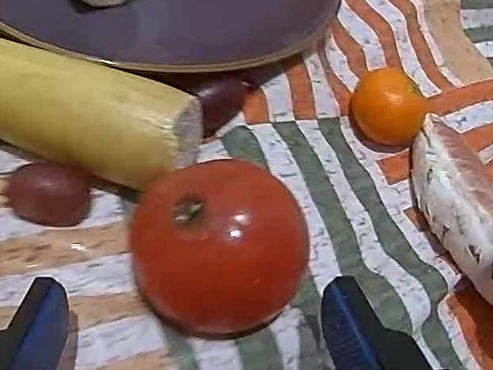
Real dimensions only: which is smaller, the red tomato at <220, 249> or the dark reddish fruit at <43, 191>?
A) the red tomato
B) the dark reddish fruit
B)
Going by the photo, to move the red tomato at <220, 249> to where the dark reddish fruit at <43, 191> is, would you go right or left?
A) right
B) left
B)
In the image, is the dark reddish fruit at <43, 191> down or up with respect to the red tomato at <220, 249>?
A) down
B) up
B)
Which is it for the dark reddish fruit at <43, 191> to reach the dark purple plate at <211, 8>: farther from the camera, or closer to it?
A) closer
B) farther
B)
